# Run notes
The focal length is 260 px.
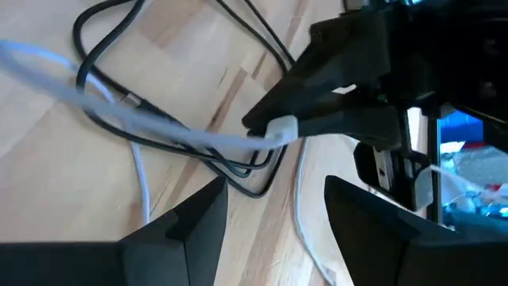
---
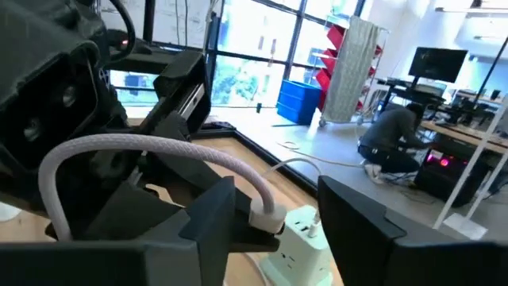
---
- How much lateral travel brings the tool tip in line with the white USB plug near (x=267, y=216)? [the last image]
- 0.5cm left.
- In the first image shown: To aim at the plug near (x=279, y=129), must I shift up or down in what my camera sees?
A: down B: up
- B: up
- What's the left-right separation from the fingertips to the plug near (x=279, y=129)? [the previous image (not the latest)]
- 0.2cm right.
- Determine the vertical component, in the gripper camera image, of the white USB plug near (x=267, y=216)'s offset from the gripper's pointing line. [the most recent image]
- 1.2cm down.
